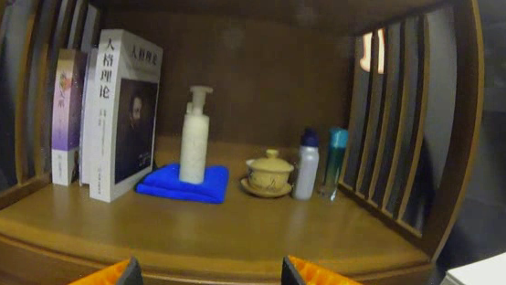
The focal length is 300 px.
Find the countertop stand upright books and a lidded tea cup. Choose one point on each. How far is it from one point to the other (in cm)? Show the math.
Countertop stand upright books: pixel (116, 116), depth ≈ 38.7 cm
Lidded tea cup: pixel (268, 173), depth ≈ 46.6 cm
Offset across the image ≈ 24.0 cm
Depth offset = 46.6 − 38.7 = 7.9 cm
Total distance = √(offset across the image² + depth offset²) = √(24.0² + 7.9²) = 25.3 cm
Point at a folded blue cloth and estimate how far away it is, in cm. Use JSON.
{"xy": [180, 190], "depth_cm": 44.5}
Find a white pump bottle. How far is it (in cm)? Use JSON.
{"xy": [195, 136], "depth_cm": 48.3}
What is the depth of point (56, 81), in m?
0.401
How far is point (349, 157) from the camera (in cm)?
53.4
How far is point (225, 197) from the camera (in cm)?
46.4
